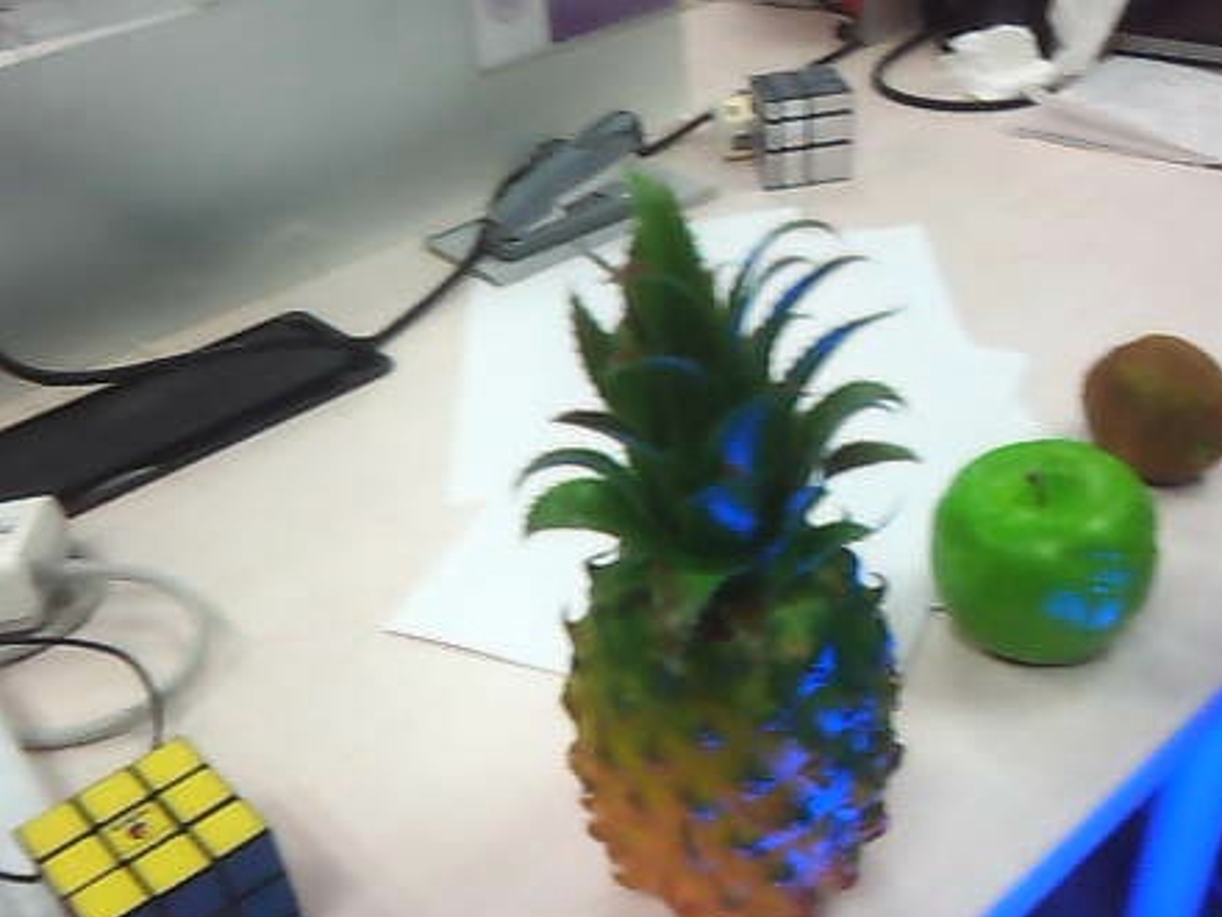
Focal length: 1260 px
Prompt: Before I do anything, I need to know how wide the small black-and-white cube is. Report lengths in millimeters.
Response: 70

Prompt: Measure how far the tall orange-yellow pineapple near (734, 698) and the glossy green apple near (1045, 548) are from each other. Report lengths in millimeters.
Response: 165

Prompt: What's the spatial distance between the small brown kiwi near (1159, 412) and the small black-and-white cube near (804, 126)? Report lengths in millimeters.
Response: 395

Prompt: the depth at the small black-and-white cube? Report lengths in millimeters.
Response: 830

